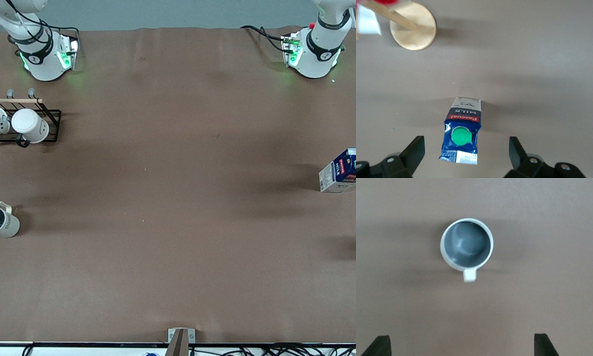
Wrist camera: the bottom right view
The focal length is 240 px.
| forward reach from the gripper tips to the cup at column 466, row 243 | 31.2 cm. |
